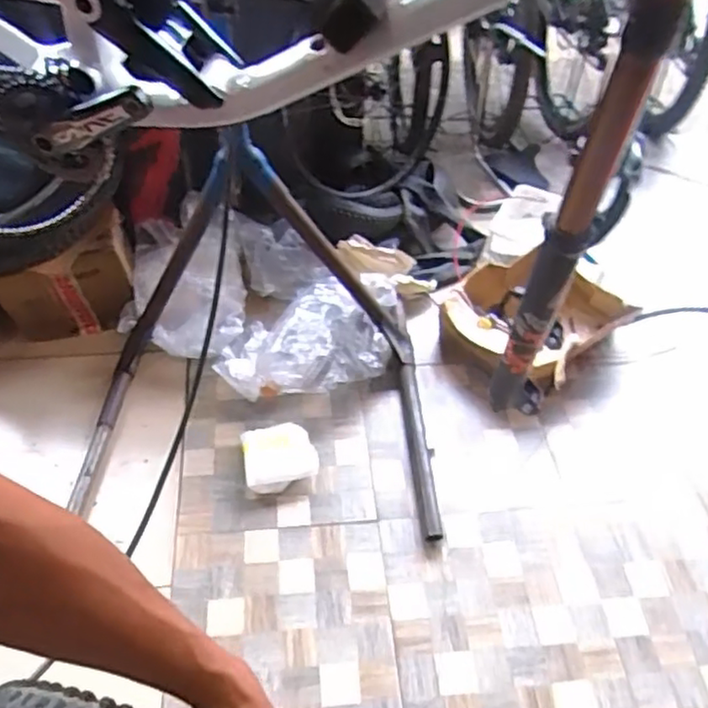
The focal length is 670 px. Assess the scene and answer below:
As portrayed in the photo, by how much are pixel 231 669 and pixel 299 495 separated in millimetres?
905

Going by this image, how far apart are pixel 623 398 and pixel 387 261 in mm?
655

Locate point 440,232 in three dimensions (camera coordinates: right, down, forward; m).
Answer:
(0.242, -0.342, 1.877)

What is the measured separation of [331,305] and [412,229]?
0.481 m

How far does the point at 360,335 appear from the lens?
1561 mm

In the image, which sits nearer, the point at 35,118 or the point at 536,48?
the point at 35,118

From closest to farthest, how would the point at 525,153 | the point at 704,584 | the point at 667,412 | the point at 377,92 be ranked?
the point at 704,584, the point at 667,412, the point at 377,92, the point at 525,153

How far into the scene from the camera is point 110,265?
1525mm

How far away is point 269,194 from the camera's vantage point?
124.9 cm

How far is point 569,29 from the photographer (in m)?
2.218

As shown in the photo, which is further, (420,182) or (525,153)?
(525,153)

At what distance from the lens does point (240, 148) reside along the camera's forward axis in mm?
1158

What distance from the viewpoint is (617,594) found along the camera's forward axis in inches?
49.75

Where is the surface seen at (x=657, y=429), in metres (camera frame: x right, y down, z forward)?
(0.688, 0.171, 1.514)

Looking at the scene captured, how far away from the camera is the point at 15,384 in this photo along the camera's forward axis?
5.227ft

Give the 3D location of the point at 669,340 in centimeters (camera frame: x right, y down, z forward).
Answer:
(79.8, -3.5, 168.7)

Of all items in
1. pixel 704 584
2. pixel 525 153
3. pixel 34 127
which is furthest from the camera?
pixel 525 153

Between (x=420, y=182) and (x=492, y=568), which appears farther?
(x=420, y=182)

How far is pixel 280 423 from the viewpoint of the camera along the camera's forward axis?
1.446 metres

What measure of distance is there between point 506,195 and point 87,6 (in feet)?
4.972

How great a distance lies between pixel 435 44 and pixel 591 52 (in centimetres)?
59.5

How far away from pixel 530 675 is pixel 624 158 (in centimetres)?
88.8

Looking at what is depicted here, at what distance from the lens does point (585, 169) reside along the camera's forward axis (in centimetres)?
69.0
